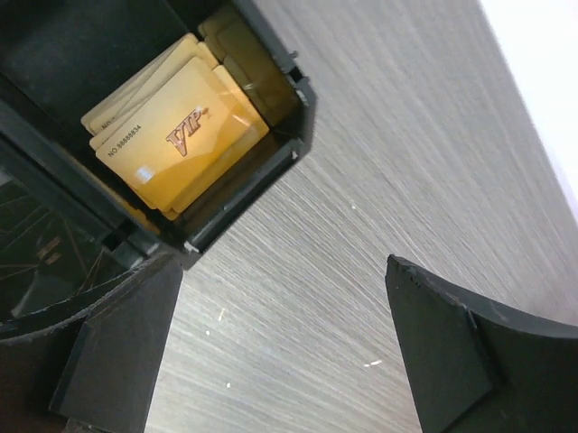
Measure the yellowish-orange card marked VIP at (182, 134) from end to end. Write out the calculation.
Physical span ≈ 8.6 cm
Edge pixels: (130, 186), (227, 91)
Span in pixels = √((227 - 130)² + (186 - 91)²) = 136 px
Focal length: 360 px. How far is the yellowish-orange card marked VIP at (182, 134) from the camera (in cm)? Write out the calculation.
Depth = focal length · physical span / span in pixels = 360 · 8.6 / 136 = 22.8 cm
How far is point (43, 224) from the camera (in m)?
0.20
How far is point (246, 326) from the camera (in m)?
0.29
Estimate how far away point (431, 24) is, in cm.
31.2
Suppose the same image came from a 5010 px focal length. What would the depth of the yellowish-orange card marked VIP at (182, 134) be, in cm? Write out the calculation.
Depth = focal length · physical span / span in pixels = 5010 · 8.6 / 136 = 316.8 cm
